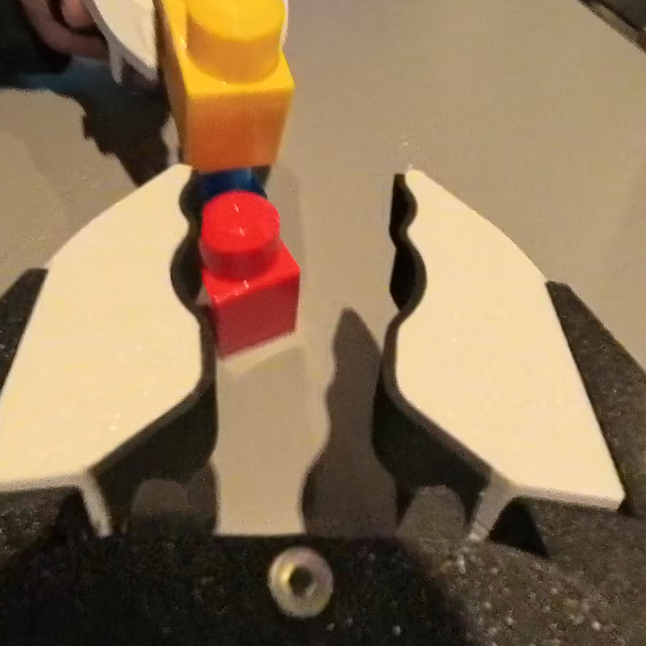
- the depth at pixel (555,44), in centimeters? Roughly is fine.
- approx. 35 cm
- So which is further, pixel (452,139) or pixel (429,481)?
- pixel (452,139)
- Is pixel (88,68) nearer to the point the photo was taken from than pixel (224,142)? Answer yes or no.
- no
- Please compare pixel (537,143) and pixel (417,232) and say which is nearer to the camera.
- pixel (417,232)
